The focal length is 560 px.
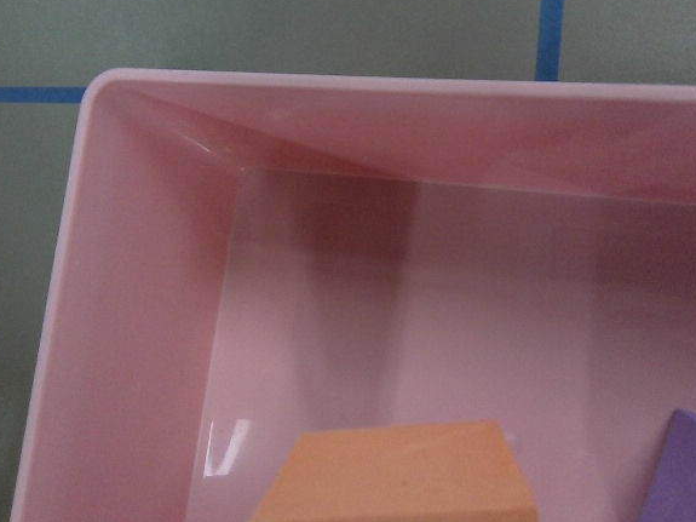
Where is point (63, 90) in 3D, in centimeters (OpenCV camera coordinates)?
(-17.5, -10.5, 34.2)

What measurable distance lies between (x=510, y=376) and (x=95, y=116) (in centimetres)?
20.0

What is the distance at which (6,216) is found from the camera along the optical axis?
0.349 metres

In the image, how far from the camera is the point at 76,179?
0.205 meters

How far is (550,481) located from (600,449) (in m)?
0.025

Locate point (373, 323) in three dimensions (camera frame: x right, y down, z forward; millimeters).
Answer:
(12, 30, 267)

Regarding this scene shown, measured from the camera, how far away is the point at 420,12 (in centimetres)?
27.4

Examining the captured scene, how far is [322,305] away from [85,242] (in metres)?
0.112

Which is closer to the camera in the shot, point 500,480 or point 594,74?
point 500,480

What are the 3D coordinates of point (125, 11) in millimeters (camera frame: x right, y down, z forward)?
(-133, -149, 331)

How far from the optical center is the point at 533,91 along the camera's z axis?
0.155 meters

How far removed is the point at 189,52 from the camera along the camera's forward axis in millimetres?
315

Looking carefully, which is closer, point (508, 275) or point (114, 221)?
point (114, 221)

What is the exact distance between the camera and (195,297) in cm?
27.7

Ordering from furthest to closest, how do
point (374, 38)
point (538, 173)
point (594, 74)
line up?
point (374, 38) > point (594, 74) > point (538, 173)

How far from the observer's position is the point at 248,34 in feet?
0.995

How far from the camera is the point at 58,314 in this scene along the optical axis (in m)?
0.204

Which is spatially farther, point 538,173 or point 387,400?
point 387,400

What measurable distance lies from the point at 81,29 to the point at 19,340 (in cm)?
19.3

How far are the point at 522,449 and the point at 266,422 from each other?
0.122 m

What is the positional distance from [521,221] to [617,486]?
0.117m

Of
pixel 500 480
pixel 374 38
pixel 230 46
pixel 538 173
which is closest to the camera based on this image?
pixel 500 480

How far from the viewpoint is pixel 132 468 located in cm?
25.2
